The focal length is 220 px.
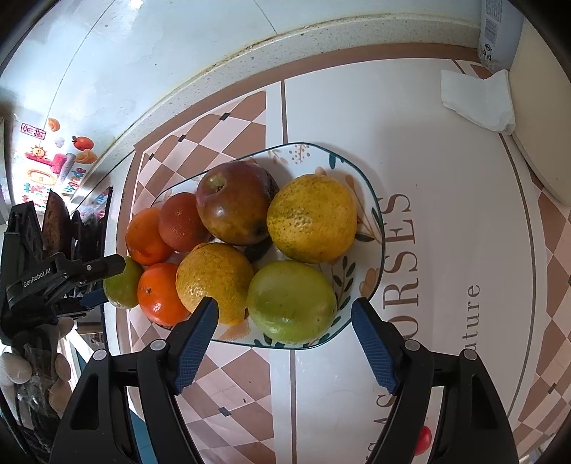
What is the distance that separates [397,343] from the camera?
0.070 meters

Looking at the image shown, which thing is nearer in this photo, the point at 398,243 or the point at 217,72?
the point at 398,243

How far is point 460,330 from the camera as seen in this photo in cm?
11.7

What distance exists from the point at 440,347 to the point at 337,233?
4.90 inches

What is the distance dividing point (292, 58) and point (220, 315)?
0.301m

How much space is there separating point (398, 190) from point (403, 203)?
0.45 inches

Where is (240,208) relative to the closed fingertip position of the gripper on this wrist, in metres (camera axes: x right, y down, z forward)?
(-0.029, -0.058, 0.010)

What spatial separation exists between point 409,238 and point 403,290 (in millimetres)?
38

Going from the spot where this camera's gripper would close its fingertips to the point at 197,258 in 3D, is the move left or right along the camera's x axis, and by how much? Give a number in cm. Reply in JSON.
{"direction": "left", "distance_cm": 6.0}

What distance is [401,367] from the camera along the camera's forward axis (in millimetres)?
61

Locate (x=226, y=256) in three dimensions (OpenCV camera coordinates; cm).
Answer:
(-3.9, 0.9, 14.5)

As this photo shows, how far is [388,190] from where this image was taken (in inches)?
6.18

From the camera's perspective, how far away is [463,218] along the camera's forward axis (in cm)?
12.9

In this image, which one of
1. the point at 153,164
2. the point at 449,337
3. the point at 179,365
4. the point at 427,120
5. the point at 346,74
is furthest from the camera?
the point at 153,164

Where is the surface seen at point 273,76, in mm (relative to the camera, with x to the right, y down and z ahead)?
(-14, -213, 225)

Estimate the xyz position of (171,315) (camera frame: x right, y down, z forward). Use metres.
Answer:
(-0.103, 0.067, 0.175)

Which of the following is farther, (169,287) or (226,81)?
(226,81)

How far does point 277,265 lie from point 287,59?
0.263 metres

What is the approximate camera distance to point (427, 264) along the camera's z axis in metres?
0.138

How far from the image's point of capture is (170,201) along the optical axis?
176mm

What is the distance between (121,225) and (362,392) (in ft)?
1.400

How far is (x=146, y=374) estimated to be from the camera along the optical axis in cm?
5.3

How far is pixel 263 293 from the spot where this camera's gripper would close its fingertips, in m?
0.017

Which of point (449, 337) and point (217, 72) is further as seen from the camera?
point (217, 72)

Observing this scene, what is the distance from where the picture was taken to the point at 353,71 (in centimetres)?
18.3

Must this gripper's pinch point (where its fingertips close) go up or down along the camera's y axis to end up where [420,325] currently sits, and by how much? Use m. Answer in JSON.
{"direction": "down", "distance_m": 0.026}

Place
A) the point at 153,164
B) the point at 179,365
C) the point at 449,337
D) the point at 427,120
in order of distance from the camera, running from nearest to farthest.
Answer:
the point at 179,365 < the point at 449,337 < the point at 427,120 < the point at 153,164
